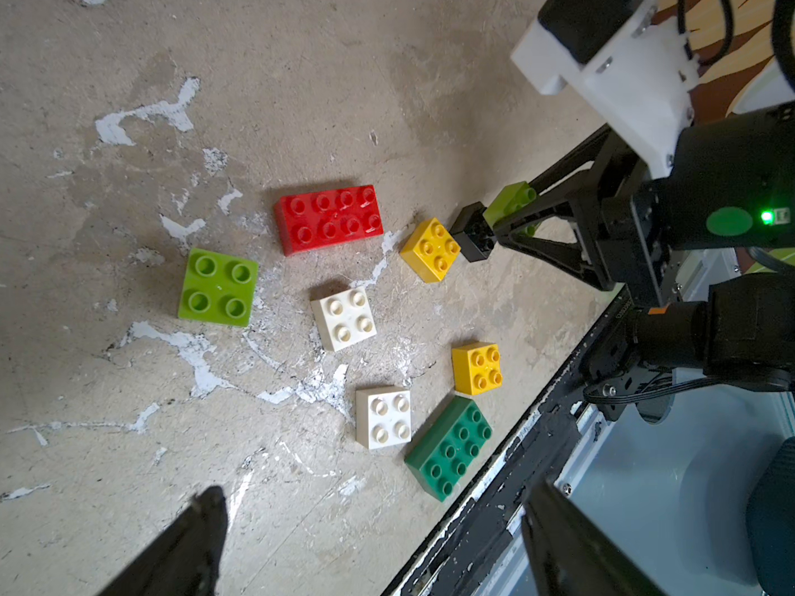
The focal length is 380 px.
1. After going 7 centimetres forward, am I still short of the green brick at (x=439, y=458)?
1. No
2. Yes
2
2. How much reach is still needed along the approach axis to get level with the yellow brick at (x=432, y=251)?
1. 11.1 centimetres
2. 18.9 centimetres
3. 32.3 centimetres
2
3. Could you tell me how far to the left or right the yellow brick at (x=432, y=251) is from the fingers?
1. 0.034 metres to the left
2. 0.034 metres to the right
2
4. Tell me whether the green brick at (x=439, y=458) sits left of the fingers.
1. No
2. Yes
1
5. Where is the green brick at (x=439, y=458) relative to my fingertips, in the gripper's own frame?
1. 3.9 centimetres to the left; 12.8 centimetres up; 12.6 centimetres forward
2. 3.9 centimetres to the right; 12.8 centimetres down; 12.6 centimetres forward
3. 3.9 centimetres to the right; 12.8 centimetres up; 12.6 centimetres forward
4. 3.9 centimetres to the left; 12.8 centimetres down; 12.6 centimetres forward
2
